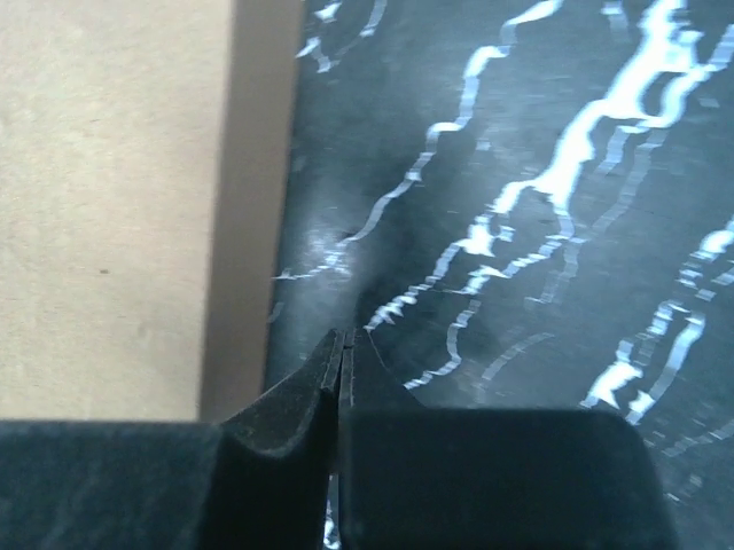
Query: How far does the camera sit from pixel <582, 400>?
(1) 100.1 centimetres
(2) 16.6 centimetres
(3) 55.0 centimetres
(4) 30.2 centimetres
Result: (2) 16.6 centimetres
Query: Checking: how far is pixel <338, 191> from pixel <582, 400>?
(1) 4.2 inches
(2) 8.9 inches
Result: (1) 4.2 inches
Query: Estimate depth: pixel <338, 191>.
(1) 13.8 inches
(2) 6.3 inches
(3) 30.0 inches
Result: (2) 6.3 inches
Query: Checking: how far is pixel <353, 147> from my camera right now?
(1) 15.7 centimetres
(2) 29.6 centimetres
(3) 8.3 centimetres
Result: (1) 15.7 centimetres
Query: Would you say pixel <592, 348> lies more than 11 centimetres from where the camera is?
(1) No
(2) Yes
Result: (2) Yes
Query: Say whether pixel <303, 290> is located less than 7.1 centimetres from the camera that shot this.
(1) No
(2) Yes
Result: (1) No
